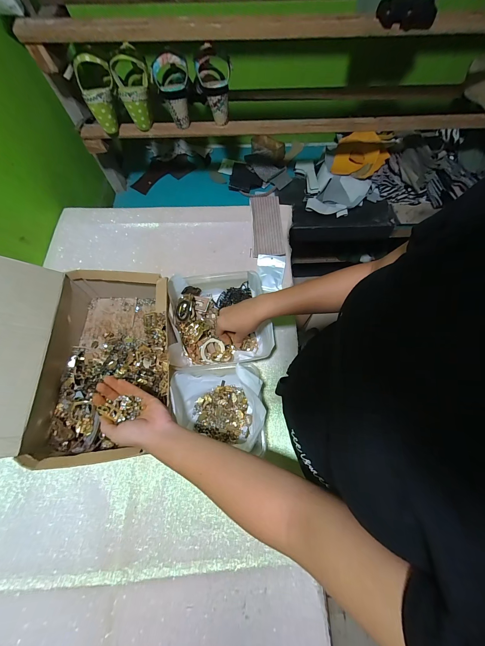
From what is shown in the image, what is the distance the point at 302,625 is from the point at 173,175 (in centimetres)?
119.5

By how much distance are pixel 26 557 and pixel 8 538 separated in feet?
0.144

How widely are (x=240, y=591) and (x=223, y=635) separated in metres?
0.053

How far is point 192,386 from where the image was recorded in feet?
1.688

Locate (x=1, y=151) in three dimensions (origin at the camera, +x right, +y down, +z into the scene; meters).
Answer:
(-0.496, -0.359, 0.546)

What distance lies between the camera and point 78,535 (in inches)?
18.62

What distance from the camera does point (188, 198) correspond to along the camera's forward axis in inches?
38.09

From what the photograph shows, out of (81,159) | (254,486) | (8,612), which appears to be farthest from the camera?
(81,159)

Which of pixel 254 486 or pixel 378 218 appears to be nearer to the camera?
pixel 254 486

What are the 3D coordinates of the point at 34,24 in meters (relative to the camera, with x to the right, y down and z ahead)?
(-0.408, -0.591, 0.503)

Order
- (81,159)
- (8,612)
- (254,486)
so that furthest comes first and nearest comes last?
(81,159), (8,612), (254,486)

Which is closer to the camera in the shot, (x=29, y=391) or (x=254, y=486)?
(x=254, y=486)

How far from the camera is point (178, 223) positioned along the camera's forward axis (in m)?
0.685

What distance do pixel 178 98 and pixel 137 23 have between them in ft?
0.426

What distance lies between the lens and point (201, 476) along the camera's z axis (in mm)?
338

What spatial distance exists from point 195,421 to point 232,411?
7.4 centimetres

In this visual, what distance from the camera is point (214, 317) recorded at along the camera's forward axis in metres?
0.585

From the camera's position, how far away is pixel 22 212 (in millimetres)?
606

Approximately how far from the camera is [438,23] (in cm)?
47.7

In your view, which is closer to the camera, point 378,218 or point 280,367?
point 280,367

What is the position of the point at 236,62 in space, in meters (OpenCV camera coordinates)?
(-0.016, -0.820, 0.770)

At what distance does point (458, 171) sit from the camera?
2.673 ft

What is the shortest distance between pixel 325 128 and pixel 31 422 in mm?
916
